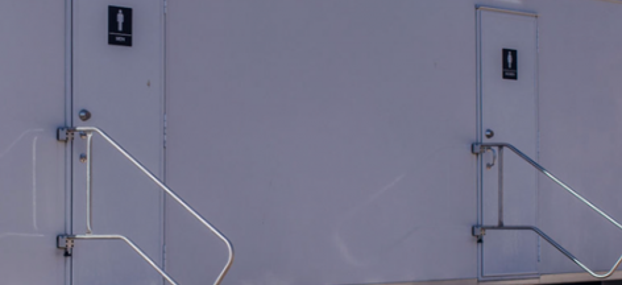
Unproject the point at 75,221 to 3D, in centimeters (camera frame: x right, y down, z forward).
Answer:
(-125, 42, 656)

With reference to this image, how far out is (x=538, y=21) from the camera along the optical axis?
9.54m

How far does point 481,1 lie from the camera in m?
9.07

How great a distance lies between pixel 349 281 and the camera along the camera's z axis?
26.6 ft

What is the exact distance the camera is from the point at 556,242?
9591 mm

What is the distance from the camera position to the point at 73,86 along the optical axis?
21.7 feet

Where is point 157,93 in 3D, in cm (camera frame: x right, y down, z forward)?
(-87, -28, 706)

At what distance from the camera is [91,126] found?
264 inches

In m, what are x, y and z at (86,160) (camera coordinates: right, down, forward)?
(-1.21, 0.09, 6.63)

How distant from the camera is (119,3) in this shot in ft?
22.6

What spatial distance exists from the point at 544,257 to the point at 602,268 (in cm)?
78

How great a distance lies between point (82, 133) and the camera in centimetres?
664

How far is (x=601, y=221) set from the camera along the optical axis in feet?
32.8

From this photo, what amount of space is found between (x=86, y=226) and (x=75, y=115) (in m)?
0.60
